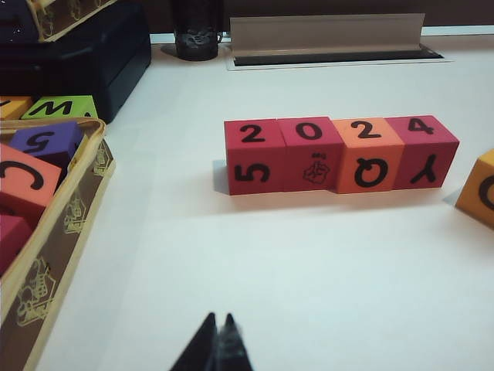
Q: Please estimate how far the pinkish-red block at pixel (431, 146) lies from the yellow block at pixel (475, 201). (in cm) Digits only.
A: 5.8
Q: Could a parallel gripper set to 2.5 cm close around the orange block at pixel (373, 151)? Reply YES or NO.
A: NO.
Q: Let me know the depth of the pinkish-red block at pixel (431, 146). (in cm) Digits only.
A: 30.4
